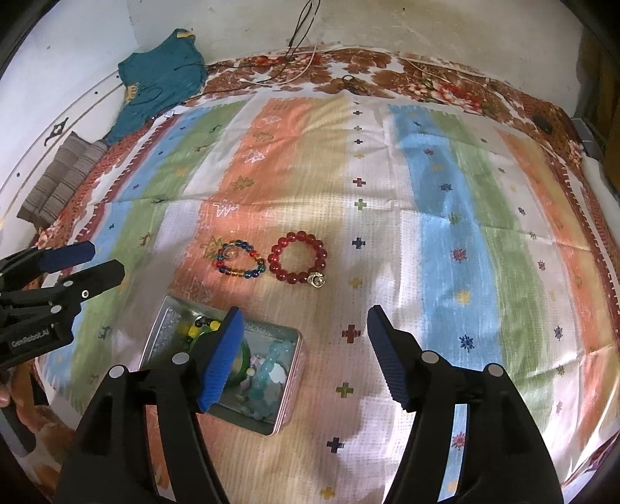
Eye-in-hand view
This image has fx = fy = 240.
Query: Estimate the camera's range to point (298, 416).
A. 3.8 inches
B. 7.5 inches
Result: B. 7.5 inches
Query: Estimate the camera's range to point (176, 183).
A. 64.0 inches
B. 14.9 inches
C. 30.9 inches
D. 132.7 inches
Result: B. 14.9 inches
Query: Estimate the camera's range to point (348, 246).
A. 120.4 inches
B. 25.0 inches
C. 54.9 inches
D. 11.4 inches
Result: D. 11.4 inches
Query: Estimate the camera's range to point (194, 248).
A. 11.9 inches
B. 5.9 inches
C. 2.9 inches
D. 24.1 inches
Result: A. 11.9 inches
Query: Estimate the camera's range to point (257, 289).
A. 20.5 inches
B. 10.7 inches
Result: B. 10.7 inches
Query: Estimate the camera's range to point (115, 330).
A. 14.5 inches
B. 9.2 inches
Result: B. 9.2 inches
